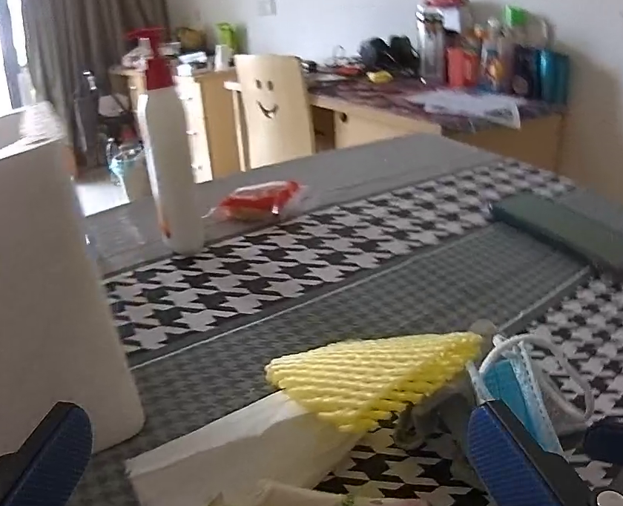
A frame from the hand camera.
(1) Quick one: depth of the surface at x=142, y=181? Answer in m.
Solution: 2.503 m
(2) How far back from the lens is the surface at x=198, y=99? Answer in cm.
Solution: 178.4 cm
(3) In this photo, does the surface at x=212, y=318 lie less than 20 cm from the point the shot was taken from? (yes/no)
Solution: No
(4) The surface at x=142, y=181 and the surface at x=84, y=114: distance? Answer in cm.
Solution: 90.8 cm
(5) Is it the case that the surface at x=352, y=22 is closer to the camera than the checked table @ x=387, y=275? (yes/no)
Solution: No
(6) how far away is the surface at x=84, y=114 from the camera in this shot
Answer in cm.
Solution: 284.9 cm
